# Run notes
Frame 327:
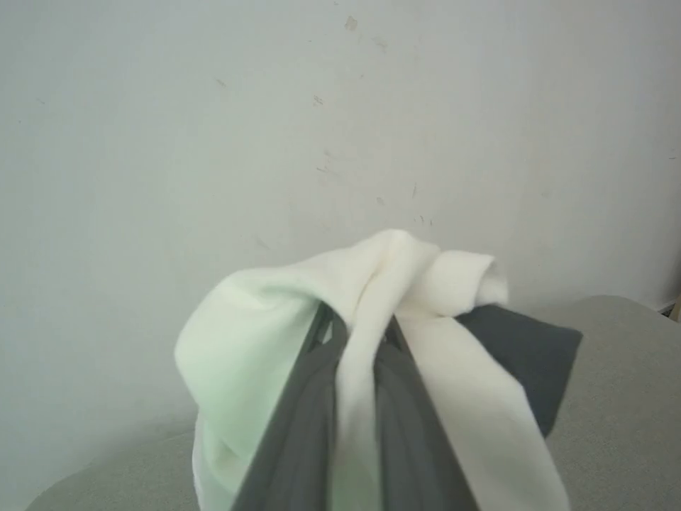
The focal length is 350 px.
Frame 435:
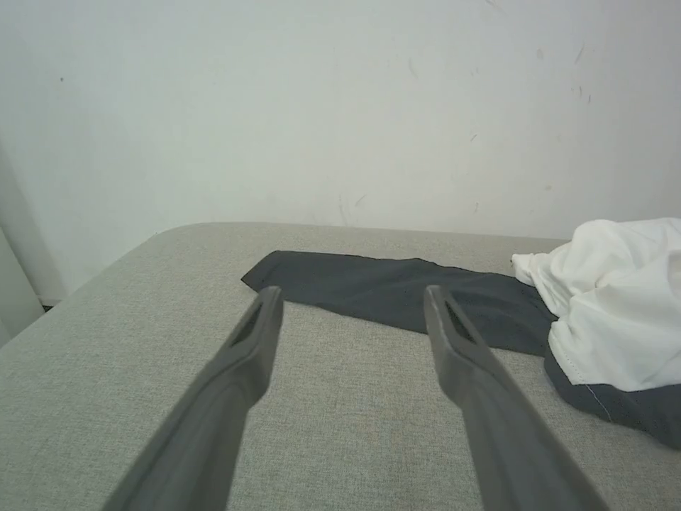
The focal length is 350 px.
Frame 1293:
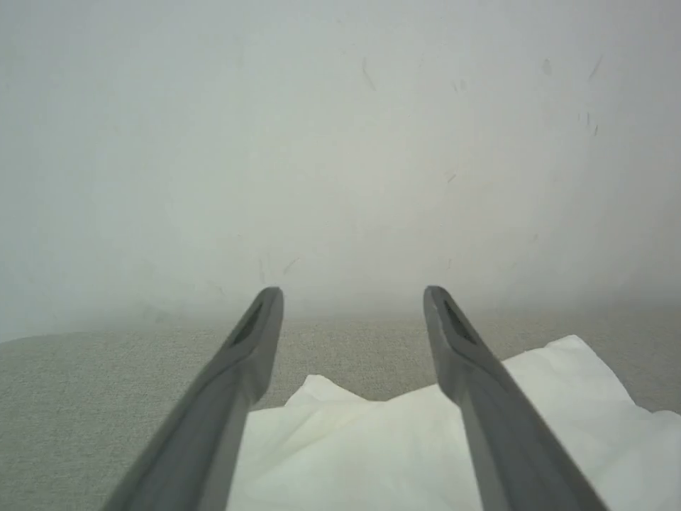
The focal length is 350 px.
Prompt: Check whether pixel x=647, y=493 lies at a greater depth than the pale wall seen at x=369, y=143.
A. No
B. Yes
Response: A.

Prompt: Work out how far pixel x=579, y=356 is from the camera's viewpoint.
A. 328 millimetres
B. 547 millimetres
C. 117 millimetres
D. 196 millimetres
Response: A.

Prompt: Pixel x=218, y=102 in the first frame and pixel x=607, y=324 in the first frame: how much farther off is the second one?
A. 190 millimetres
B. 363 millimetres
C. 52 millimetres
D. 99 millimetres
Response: A.

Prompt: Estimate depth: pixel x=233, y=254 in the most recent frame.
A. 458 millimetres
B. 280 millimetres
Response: A.

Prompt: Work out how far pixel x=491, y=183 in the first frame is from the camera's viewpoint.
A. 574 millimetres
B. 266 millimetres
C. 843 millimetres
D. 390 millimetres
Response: A.

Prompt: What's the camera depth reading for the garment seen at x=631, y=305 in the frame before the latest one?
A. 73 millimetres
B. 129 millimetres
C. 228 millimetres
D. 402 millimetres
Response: C.

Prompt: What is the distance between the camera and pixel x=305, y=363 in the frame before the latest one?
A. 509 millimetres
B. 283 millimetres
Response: B.

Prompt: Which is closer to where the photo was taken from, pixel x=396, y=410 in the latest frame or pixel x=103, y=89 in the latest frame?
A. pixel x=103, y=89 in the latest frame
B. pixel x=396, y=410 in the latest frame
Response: B.

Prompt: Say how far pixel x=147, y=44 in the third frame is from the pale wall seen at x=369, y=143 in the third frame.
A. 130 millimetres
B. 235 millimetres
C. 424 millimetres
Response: B.

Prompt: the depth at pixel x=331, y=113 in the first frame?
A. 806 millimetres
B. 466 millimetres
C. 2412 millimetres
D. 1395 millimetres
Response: B.

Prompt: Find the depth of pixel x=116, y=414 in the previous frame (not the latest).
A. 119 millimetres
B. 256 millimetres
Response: B.

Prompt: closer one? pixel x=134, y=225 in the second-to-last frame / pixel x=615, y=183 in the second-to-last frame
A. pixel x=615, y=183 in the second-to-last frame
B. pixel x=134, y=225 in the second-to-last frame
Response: A.

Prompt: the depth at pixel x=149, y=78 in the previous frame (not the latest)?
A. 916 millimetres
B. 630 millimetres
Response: B.

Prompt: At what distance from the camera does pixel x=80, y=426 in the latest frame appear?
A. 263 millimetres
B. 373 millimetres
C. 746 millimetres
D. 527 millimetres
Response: A.

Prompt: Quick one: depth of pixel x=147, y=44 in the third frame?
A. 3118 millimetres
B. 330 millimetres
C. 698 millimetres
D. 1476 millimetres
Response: B.

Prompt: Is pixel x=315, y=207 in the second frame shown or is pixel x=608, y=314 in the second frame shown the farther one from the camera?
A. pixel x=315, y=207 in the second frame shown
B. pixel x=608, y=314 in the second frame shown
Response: A.

